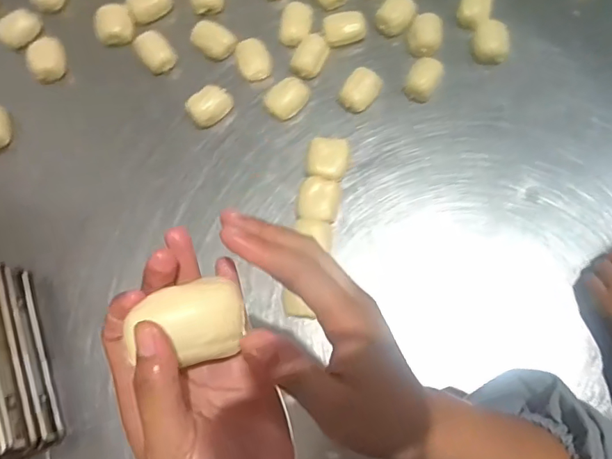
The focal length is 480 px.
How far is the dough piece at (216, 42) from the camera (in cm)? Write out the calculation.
Edge pixels: (194, 26), (232, 53)
Real size ≈ 6.5 cm
Size in pixels = √((232 − 194)² + (53 − 26)²) = 47 px
Depth = focal length × real size / size in pixels = 480 × 6.5 / 47 = 66.4 cm
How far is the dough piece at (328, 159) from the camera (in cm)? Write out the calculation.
Edge pixels: (306, 158), (349, 158)
Real size ≈ 5.7 cm
Size in pixels = 349 − 306 = 43 px
Depth = focal length × real size / size in pixels = 480 × 5.7 / 43 = 63.6 cm
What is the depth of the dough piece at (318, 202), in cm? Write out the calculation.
Edge pixels: (318, 176), (318, 220)
Real size ≈ 5.6 cm
Size in pixels = 220 − 176 = 44 px
Depth = focal length × real size / size in pixels = 480 × 5.6 / 44 = 61.1 cm
